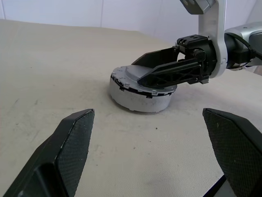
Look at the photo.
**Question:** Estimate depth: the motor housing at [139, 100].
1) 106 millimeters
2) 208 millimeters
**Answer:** 2

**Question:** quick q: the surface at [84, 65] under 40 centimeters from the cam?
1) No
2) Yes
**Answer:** 2

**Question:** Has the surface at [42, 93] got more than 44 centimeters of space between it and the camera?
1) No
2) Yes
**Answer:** 1

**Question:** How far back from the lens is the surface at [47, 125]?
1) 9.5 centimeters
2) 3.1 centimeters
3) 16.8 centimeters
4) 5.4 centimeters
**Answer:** 3

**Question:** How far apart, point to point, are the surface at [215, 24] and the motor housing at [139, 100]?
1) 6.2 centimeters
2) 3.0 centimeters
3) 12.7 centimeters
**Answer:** 3

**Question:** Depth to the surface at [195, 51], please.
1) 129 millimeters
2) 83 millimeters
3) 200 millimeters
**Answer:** 3

